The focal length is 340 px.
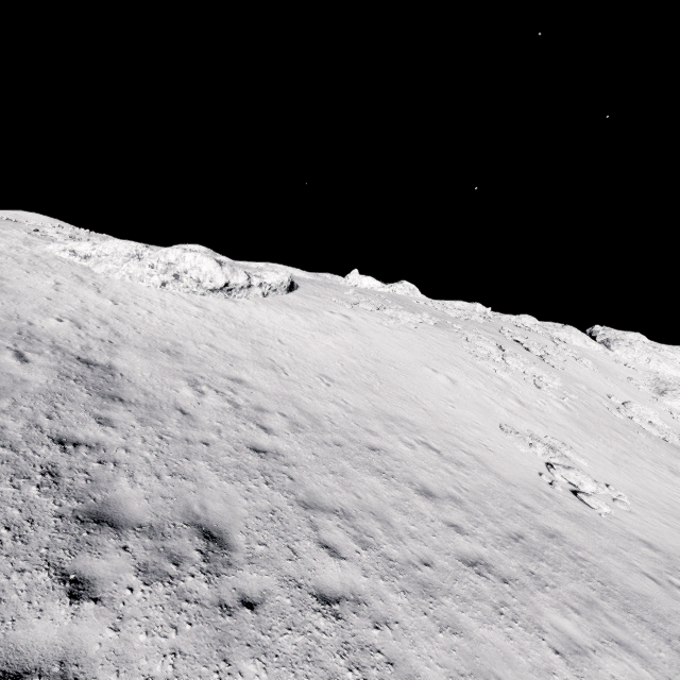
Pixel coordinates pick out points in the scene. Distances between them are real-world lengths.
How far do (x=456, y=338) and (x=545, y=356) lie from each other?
11146 mm

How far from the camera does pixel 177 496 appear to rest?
6582mm

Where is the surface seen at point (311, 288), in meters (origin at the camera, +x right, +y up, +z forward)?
(-2.52, 4.61, 30.39)

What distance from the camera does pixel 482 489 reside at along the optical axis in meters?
11.6

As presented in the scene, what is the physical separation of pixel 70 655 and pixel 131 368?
327 inches

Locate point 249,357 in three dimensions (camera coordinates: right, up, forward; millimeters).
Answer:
(-4018, -775, 15039)

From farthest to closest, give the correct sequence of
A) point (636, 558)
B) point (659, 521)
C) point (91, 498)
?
point (659, 521)
point (636, 558)
point (91, 498)

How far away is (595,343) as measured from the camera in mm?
58656

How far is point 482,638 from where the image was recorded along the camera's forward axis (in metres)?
6.22

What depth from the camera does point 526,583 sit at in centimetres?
815

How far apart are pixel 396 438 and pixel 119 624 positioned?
32.3 feet

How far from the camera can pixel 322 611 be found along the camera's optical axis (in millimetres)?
5500

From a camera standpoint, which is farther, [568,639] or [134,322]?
[134,322]

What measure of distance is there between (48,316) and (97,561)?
1115 cm

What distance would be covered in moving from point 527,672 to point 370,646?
3048mm

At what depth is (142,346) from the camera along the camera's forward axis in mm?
12586

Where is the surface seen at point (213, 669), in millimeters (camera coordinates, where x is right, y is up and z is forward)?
(-1567, -4071, 4195)

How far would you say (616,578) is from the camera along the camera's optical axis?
958 cm

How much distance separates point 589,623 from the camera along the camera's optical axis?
7.64 meters

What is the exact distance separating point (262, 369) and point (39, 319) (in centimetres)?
790

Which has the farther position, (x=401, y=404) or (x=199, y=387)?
(x=401, y=404)

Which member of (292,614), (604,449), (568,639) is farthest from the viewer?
(604,449)
